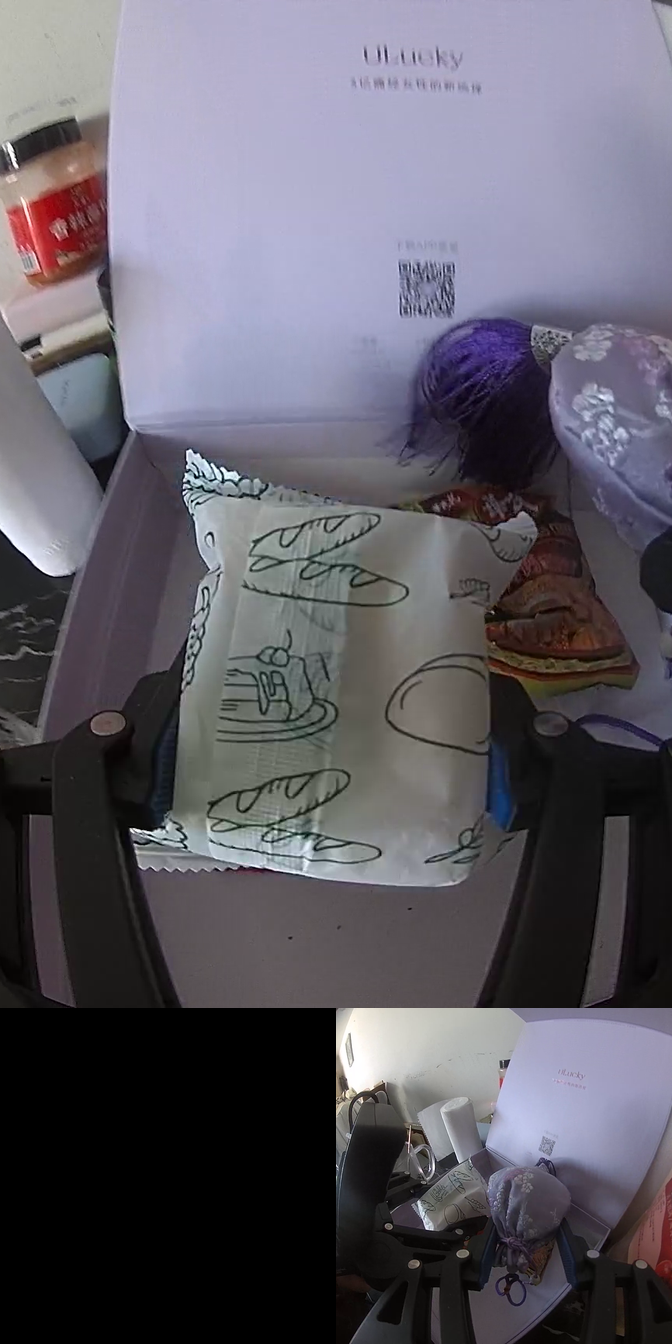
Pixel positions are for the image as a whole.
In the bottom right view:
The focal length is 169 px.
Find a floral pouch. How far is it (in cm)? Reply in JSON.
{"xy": [528, 1196], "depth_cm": 9.8}
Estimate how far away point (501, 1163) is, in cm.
25.3
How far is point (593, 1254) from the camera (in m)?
0.074
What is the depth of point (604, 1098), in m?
0.141
